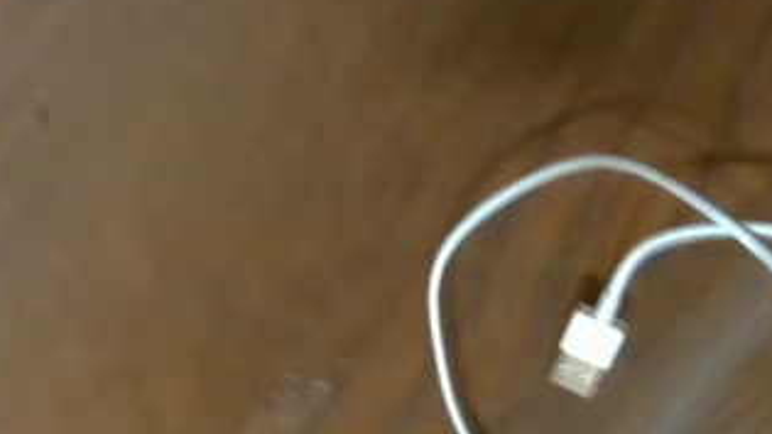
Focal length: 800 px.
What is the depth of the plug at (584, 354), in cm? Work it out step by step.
Physical size ≈ 2.1 cm
Edges: (568, 387), (601, 322)
Apparent size = √((601 - 568)² + (387 - 322)²) = 73 px
Distance from the camera = focal length · physical size / apparent size = 800 · 2.1 / 73 = 23.0 cm
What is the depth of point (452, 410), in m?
0.249
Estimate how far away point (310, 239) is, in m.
0.277
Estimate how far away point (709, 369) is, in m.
0.214
